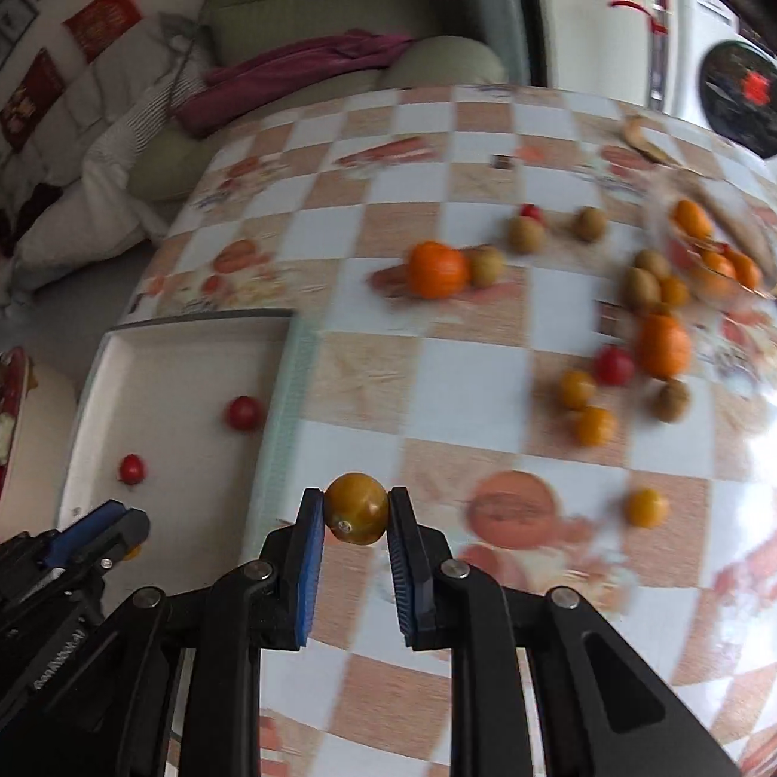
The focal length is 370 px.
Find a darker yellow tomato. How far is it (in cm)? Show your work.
Position in the image: (357, 508)
Endpoints: (356, 472), (356, 544)
Size in pixels = 544 - 472 = 72 px
Real size ≈ 2.3 cm
Distance = focal length · real size / size in pixels = 370 · 2.3 / 72 = 11.8 cm
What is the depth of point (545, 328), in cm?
19.9
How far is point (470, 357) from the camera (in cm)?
20.8
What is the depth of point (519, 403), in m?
0.191
